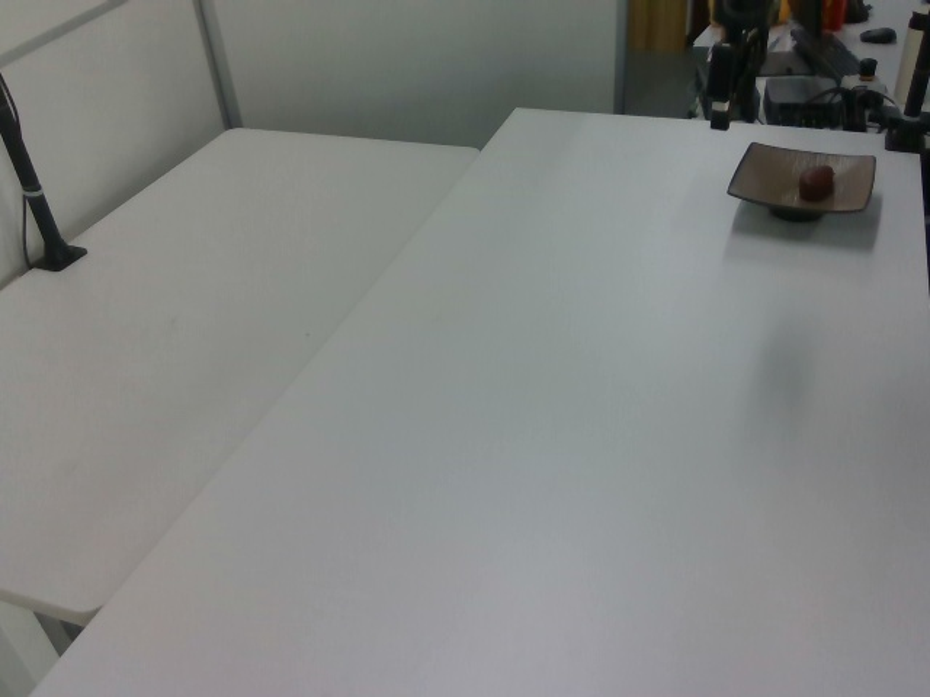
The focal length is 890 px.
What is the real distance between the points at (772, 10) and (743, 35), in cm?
3.9
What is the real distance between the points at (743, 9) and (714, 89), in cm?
9.0
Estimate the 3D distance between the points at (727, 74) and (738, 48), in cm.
3.7
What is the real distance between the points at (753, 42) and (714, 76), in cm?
8.4
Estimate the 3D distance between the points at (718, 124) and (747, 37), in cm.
10.1
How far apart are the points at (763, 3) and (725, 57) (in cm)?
6.9
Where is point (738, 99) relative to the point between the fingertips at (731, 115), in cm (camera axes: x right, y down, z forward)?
1.8, -2.8, 2.9
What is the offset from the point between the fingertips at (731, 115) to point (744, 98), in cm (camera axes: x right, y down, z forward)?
2.4, -2.8, 2.4
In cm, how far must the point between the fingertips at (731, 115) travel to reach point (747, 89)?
4.8
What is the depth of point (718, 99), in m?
1.036
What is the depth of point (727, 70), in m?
1.007
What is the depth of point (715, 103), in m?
1.049
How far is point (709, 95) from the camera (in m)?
1.029
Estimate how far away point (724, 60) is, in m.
1.004
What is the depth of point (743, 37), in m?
1.017
